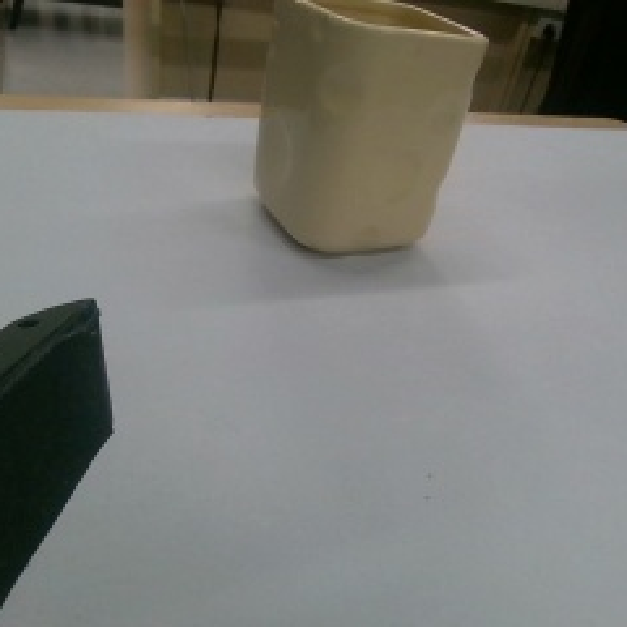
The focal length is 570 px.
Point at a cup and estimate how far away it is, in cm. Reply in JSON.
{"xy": [372, 61], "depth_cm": 23.3}
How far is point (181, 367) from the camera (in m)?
0.22
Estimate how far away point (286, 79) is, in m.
0.27
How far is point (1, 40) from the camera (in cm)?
289.3
